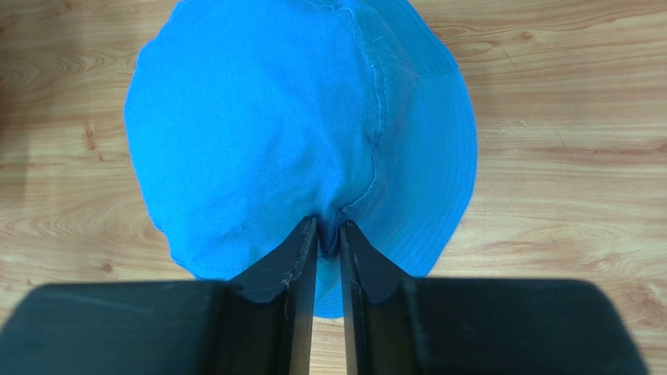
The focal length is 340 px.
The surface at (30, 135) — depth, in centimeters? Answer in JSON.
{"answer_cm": 45.8}
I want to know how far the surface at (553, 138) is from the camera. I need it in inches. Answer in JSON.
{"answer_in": 12.7}
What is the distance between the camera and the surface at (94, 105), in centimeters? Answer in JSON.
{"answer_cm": 43.4}
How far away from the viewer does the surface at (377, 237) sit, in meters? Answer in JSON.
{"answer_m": 0.165}
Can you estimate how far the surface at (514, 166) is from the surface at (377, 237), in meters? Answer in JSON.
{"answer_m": 0.234}
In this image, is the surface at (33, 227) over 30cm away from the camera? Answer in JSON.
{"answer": true}
